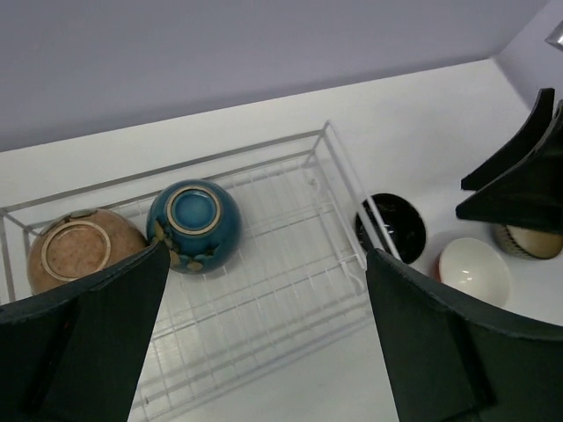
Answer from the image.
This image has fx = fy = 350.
Please identify whether the blue bowl at [194, 215] or the black bowl at [405, 228] is closer to the gripper's fingertips. Answer in JSON.
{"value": "blue bowl"}
hey, quick one: which side does the tan bowl at [86, 241] need to scoot toward to be centred horizontally in the picture? Answer in JSON.
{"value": "right"}
Along the image's horizontal axis, which side of the jaws does the rack at [290, 294] fall on? Answer in JSON.
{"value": "right"}
In this wrist-camera image, is the tan bowl at [86, 241] closer to the camera than the black bowl at [405, 228] or farther from it? Answer in JSON.
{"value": "closer"}
From what you can see on screen, is the rack at [290, 294] up or down from the black bowl at [405, 228]? Answer in JSON.
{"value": "down"}
Along the gripper's pointing axis, does a displacement of 74 mm leave the fingertips short of the plane level with the rack at [290, 294]? Answer in JSON.
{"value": true}
